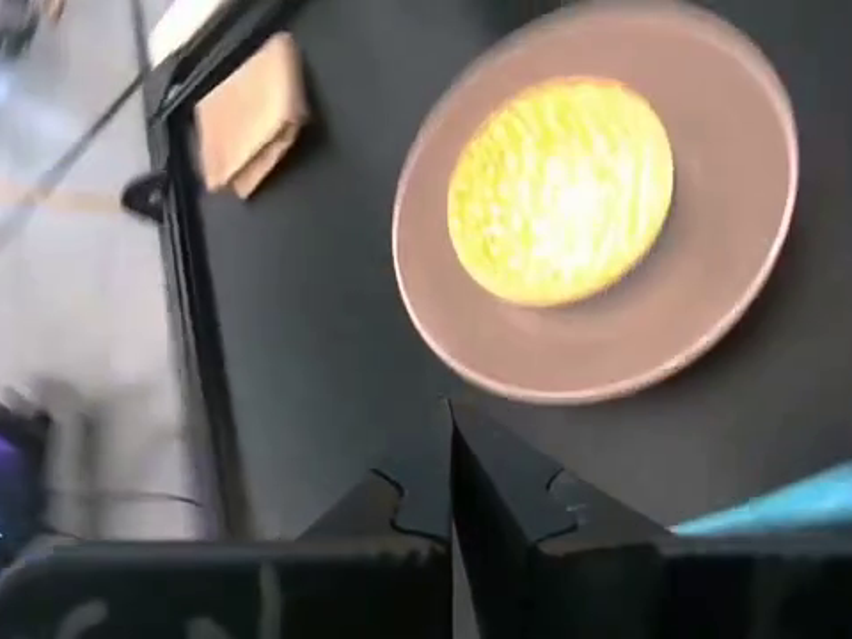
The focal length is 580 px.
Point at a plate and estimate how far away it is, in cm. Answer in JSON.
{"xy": [577, 354], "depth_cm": 29.9}
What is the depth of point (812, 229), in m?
0.28
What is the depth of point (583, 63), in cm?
31.9
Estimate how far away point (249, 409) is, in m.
0.49
